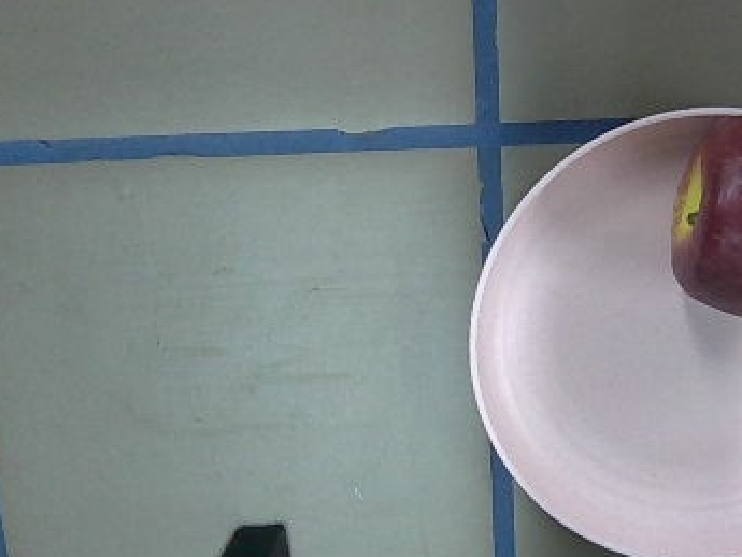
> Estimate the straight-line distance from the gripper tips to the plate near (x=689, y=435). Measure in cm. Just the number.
30.2
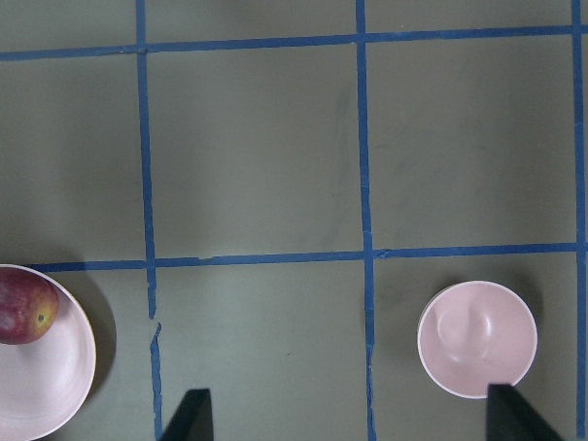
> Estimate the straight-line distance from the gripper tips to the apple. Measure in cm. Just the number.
40.8
